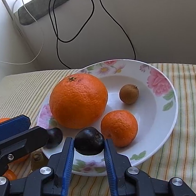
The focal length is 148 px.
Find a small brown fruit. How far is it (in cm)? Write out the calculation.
Pixel: (129, 93)
Edge pixels: (119, 94), (139, 94)
Apparent size = 139 - 119 = 20 px
True size ≈ 2.6 cm
Depth = focal length × true size / apparent size = 148 × 2.6 / 20 = 19.2 cm
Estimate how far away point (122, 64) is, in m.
0.22
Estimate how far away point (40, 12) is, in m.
0.42
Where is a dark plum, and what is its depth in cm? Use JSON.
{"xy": [54, 137], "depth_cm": 15.3}
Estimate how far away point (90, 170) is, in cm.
12.3
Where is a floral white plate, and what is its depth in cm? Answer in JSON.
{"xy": [168, 107], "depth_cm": 14.1}
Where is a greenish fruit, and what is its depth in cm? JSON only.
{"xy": [38, 159], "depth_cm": 15.4}
